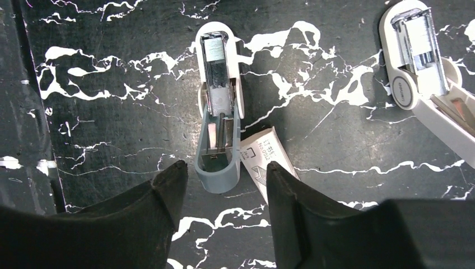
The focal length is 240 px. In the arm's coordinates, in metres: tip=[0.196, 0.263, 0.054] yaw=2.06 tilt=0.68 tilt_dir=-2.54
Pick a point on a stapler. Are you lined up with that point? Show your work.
Stapler: at (424, 75)
Going straight down, the gripper lands at: (225, 165)
Gap right in the picture: about 0.122 m
Gap up in the picture: about 0.054 m
Picture right, in the arm's axes = (cos(yaw), sin(yaw)) = (cos(2.06), sin(2.06)) = (-0.470, 0.883)
Picture up, in the arm's axes = (-sin(yaw), cos(yaw)) = (-0.883, -0.470)
Move = gap right * picture right + gap up * picture up = 0.122 * (-0.470, 0.883) + 0.054 * (-0.883, -0.470) = (-0.105, 0.082) m
Target = tip + move = (0.196, 0.263) + (-0.105, 0.082) = (0.091, 0.345) m
Length of the move = sqrt((-0.105)^2 + 0.082^2) = 0.133 m
Lined up (within 0.02 m)? 0.133 >= 0.02, so no
